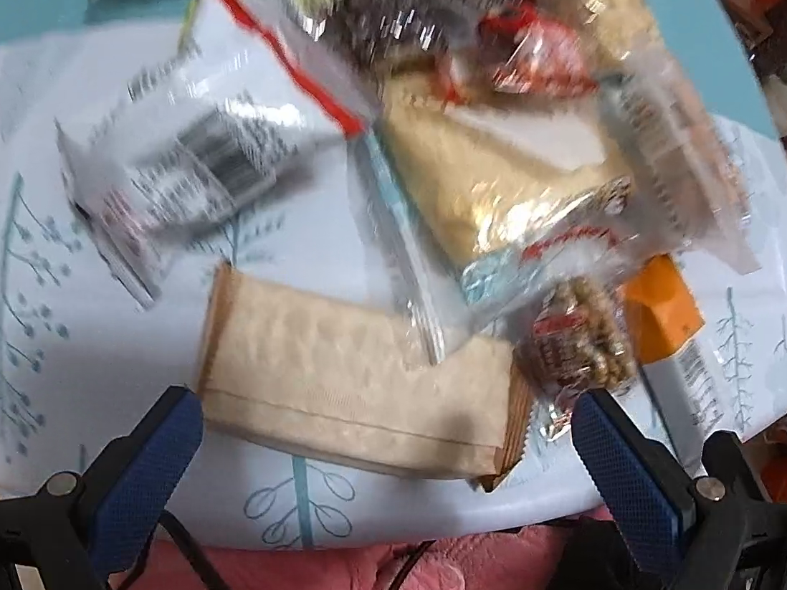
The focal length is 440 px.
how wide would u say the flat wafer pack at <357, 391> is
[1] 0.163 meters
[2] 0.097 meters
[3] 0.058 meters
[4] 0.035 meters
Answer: 3
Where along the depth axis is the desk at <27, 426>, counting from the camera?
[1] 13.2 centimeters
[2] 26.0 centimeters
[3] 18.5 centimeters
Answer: 1
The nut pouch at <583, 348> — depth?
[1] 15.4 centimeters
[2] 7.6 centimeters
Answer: 1
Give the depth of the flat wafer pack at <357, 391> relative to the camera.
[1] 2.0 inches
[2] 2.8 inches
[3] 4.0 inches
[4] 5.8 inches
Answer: 4
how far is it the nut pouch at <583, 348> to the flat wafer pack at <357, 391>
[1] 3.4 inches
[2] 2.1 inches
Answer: 1
